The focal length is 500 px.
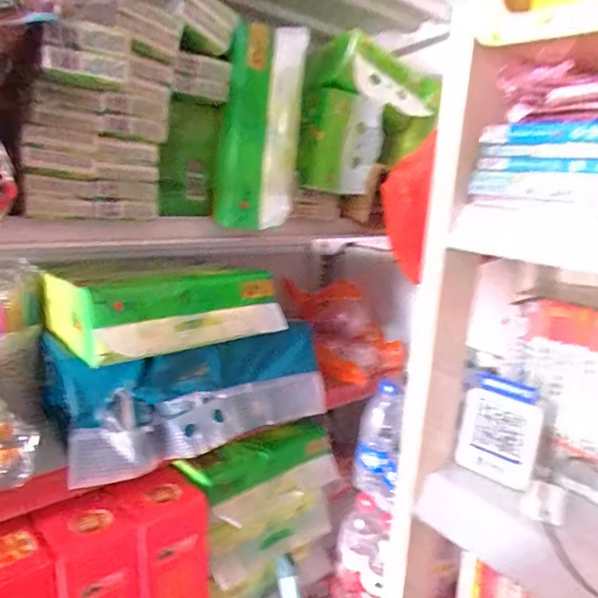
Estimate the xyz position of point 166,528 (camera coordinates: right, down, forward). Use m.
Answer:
(-0.182, 0.316, 0.689)

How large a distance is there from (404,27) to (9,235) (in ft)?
2.921

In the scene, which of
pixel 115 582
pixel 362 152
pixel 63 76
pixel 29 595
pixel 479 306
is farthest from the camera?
pixel 479 306

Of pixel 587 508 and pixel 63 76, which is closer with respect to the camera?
pixel 63 76

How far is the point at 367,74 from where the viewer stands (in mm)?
757

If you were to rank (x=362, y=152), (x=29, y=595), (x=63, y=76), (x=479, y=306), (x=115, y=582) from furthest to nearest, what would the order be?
(x=479, y=306) > (x=362, y=152) > (x=115, y=582) > (x=29, y=595) > (x=63, y=76)

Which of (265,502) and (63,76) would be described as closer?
(63,76)

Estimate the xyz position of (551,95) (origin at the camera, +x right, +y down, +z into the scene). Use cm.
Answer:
(25.1, -20.2, 49.6)

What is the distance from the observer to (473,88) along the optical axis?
21.35 inches

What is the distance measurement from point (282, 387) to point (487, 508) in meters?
0.327

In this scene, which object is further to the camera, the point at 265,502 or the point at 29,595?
the point at 265,502

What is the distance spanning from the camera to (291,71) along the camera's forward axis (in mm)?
661

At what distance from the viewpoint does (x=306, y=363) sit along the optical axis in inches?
32.92

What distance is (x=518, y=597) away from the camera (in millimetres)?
730

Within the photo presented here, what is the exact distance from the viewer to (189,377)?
689mm

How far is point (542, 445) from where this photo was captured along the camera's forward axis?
654mm

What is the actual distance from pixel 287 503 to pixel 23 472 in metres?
0.429

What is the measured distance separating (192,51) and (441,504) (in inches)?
27.22

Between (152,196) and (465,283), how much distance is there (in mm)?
413

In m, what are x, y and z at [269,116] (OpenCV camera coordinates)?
(-0.040, -0.246, 0.672)

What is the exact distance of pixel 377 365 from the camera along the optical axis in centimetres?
102.1

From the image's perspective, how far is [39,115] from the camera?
526mm

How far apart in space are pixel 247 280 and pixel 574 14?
0.497m
